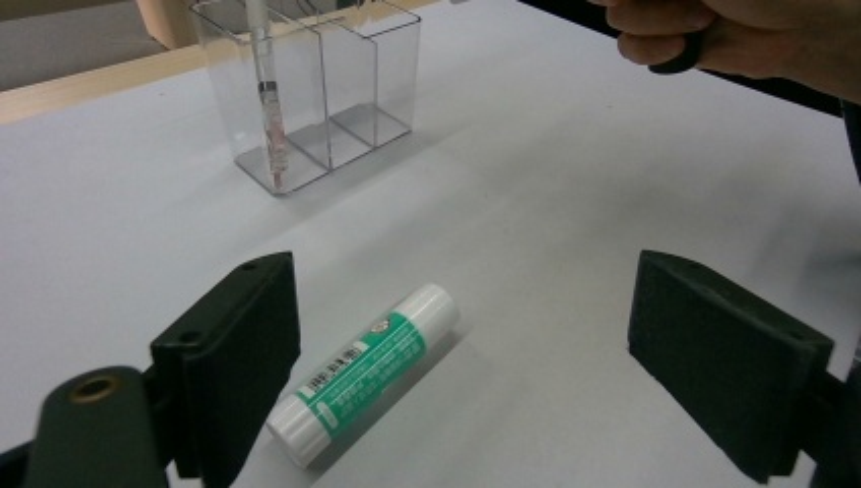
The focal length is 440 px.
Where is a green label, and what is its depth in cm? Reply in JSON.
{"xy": [362, 371], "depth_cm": 18.4}
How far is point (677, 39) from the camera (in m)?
0.218
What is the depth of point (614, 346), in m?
0.230
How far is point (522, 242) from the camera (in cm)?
27.8
